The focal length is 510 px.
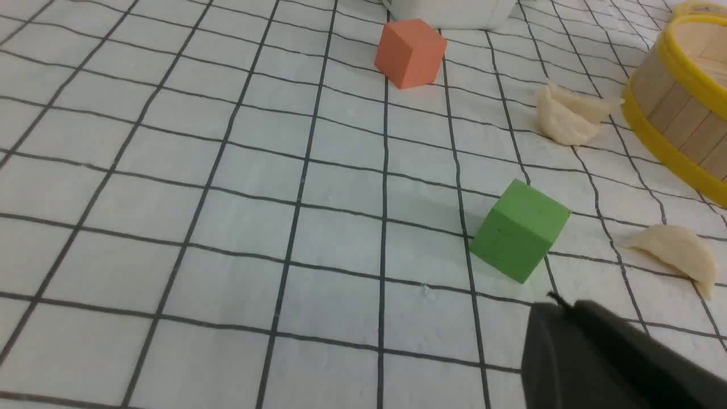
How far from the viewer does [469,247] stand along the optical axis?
0.958ft

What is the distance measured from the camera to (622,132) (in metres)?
0.438

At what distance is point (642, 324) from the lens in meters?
0.286

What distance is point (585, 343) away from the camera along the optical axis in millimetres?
96

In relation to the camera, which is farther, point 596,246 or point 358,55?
point 358,55

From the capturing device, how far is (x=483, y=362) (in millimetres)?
241

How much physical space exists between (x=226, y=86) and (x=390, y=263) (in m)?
0.172

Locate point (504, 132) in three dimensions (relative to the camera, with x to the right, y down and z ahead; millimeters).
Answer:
(105, -61, 394)

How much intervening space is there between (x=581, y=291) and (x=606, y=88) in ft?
0.922

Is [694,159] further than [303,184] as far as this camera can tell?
Yes

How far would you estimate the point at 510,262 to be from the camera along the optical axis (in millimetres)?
272

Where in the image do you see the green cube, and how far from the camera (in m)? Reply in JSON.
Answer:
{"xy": [519, 229], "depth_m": 0.263}

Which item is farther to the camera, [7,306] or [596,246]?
[596,246]

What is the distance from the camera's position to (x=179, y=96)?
0.324 meters

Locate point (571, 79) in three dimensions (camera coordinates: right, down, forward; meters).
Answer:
(0.193, -0.125, 0.488)

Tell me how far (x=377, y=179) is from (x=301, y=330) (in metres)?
0.120

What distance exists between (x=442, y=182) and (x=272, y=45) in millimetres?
178

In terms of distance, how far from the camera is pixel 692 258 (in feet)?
1.046
